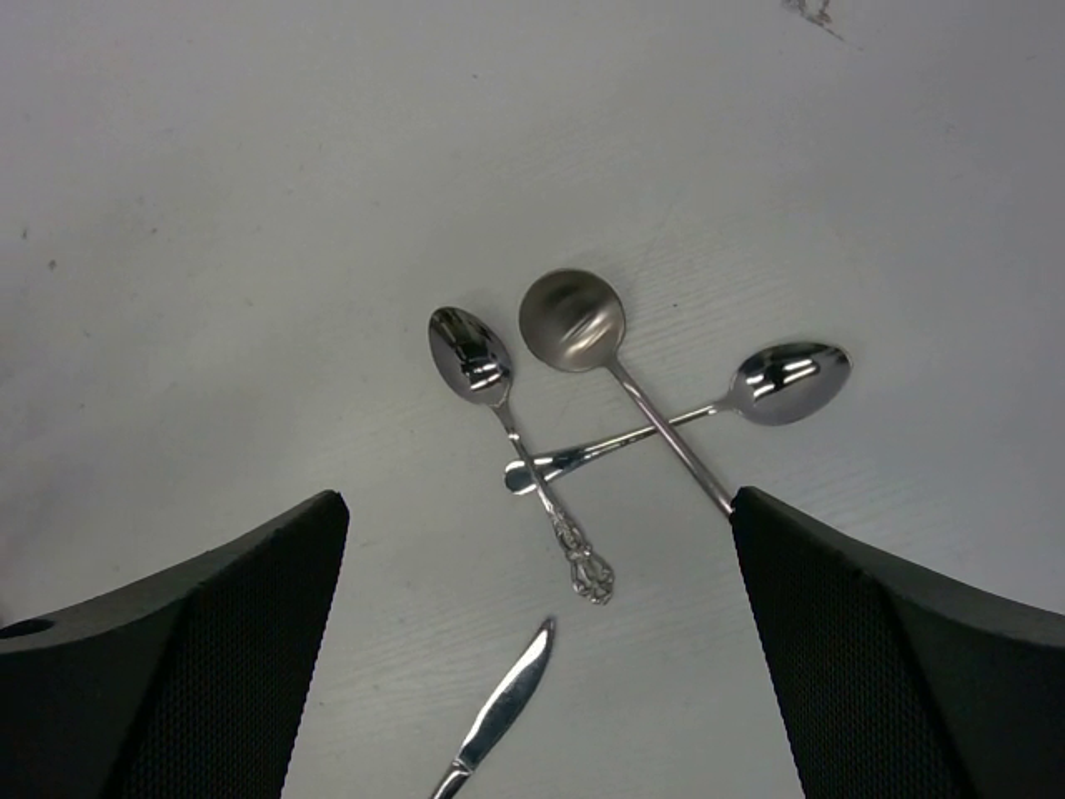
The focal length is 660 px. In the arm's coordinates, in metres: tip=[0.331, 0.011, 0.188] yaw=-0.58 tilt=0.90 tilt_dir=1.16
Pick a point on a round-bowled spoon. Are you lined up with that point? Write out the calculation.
Round-bowled spoon: pixel (571, 317)
Going straight down, the gripper lands at: (618, 448)
Error right in the image ≈ -0.018 m
Error up in the image ≈ 0.061 m
Image right, in the arm's axes = (cos(yaw), sin(yaw)) = (cos(-0.58), sin(-0.58)) = (0.836, -0.548)
Image up, in the arm's axes = (-sin(yaw), cos(yaw)) = (0.548, 0.836)
Move = error right × image right + error up × image up = -0.018 × (0.836, -0.548) + 0.061 × (0.548, 0.836) = (0.018, 0.061) m
New position = tip + move = (0.331, 0.011) + (0.018, 0.061) = (0.349, 0.072) m
Distance to move = √(0.018² + 0.061²) = 0.064 m
Lined up (within 0.02 m)? 0.064 ≥ 0.02, so no
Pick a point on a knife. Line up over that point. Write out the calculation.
Knife: pixel (511, 694)
Going straight down, the gripper lands at: (618, 448)
Error right in the image ≈ -0.055 m
Error up in the image ≈ -0.127 m
Image right, in the arm's axes = (cos(yaw), sin(yaw)) = (cos(-0.58), sin(-0.58)) = (0.836, -0.548)
Image up, in the arm's axes = (-sin(yaw), cos(yaw)) = (0.548, 0.836)
Move = error right × image right + error up × image up = -0.055 × (0.836, -0.548) + (-0.127) × (0.548, 0.836) = (-0.116, -0.076) m
New position = tip + move = (0.331, 0.011) + (-0.116, -0.076) = (0.215, -0.065) m
Distance to move = √((-0.116)² + (-0.076)²) = 0.139 m
Lined up before the move (within 0.02 m)? 0.139 ≥ 0.02, so no
